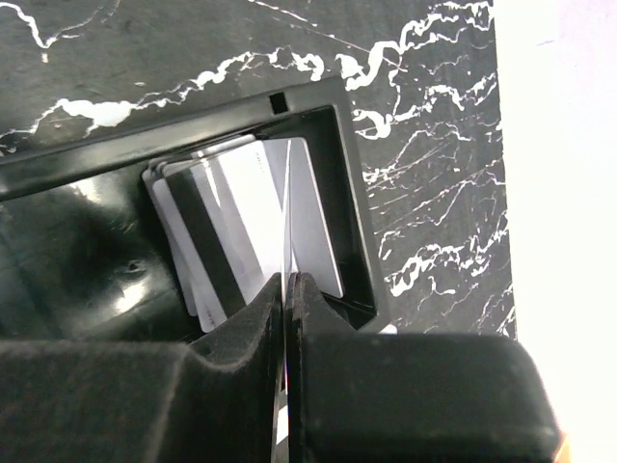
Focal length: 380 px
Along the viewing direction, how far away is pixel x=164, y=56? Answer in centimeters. 18.1 cm
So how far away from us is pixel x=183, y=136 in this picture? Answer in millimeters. 116 mm
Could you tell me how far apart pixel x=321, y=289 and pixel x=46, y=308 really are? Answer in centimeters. 13.0 cm
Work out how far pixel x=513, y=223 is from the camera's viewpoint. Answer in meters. 0.434 m
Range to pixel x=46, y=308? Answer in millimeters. 164 mm
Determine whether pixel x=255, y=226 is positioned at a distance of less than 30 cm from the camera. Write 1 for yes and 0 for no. 1
